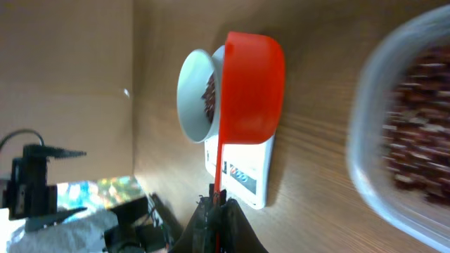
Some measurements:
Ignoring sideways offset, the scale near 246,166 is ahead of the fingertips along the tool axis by 0.196 m.
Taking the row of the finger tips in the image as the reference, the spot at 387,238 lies below it.
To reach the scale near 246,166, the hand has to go right.
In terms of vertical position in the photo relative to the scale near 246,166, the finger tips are further down.
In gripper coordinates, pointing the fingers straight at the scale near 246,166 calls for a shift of 0.031 m right and 0.112 m down.
